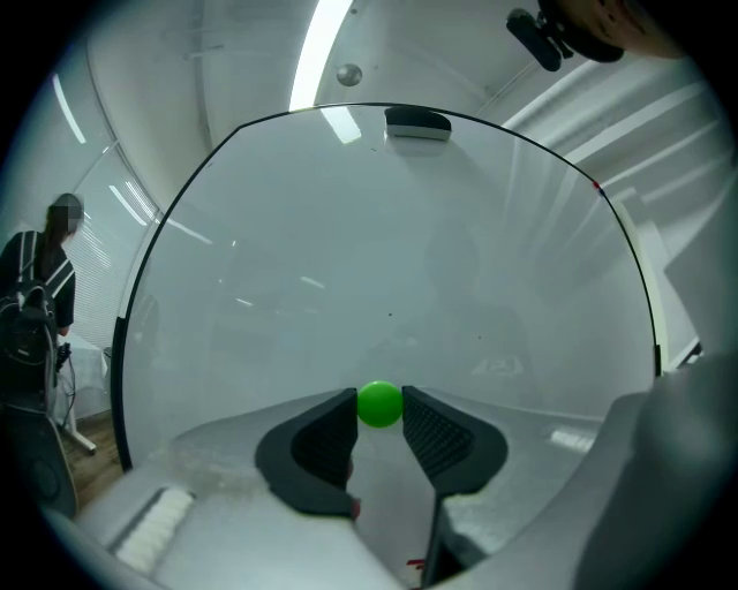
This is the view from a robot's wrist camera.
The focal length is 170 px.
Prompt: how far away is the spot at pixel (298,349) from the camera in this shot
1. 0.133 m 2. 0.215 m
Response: 1. 0.133 m

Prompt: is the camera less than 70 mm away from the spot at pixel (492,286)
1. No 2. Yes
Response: 1. No

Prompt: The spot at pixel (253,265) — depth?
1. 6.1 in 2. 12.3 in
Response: 1. 6.1 in

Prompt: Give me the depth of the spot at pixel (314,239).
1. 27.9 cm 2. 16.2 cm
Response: 2. 16.2 cm

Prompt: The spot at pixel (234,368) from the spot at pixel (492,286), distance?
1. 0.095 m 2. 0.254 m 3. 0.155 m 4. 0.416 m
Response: 2. 0.254 m

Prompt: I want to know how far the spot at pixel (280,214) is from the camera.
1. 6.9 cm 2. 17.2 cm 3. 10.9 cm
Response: 2. 17.2 cm

